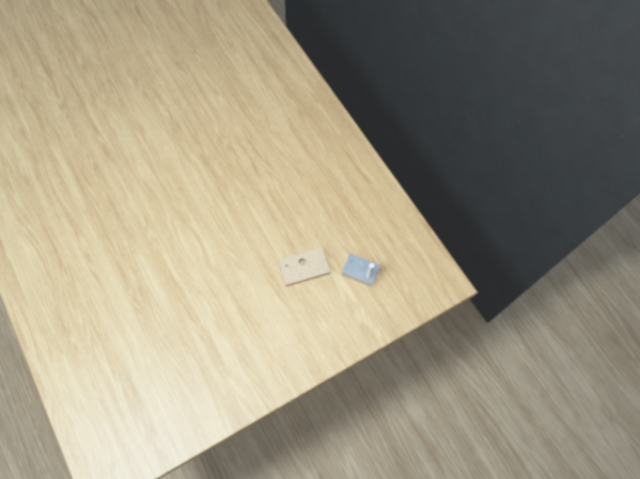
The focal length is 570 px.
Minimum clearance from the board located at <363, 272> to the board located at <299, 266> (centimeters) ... 2.3 cm
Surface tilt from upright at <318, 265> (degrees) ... 90 deg
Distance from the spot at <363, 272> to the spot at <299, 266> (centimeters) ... 13.7 cm
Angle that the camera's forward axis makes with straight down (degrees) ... 23 deg
